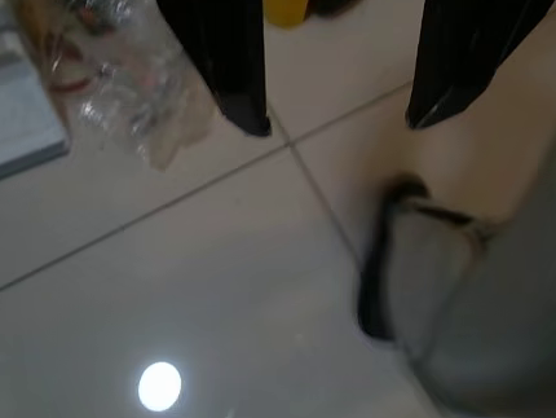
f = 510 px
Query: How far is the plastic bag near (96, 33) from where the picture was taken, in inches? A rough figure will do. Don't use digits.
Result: Twenty-two inches
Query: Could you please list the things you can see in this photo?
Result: There is a tiled floor, clear plastic packaging, part of a pale boxy object, part of a yellow object, the black gripper fingers, and a person's leg and dark shoe.
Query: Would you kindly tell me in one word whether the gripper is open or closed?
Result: Open
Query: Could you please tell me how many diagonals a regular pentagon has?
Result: A regular pentagon has five diagonals.
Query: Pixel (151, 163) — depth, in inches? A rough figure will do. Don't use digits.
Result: Twenty-three inches
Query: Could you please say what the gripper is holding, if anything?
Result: Nothing at all
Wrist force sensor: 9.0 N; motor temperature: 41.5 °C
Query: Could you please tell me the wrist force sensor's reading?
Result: 9.0 N
